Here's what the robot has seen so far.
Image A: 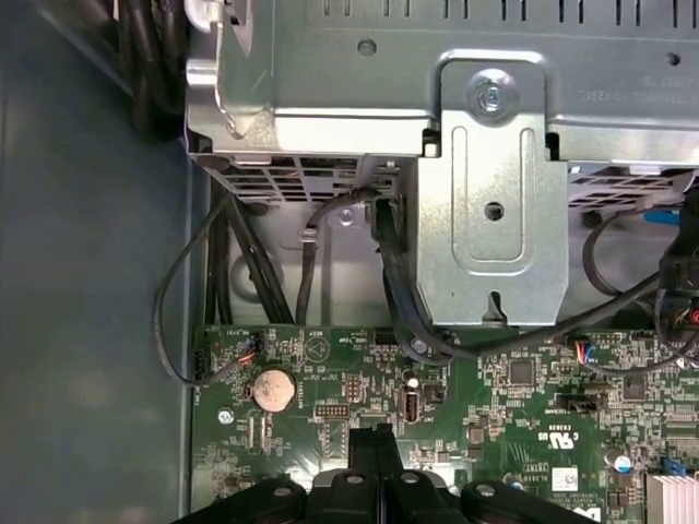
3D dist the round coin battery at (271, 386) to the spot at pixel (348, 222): 0.091 m.
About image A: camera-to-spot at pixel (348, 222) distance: 0.228 m.
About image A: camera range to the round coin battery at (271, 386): 0.206 m.
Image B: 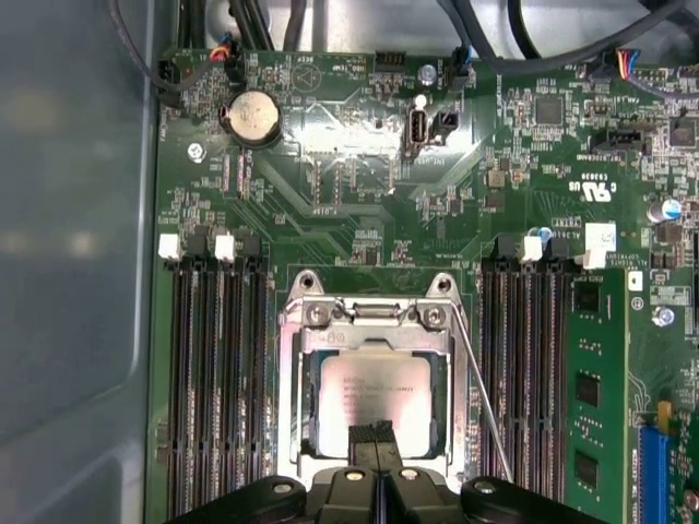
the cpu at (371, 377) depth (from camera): 0.167 m.
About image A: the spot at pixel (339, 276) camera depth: 0.229 m.
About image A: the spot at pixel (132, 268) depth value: 0.154 m.
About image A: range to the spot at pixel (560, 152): 0.139 m.
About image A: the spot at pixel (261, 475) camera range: 0.210 m.
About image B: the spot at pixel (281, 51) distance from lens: 0.179 m.
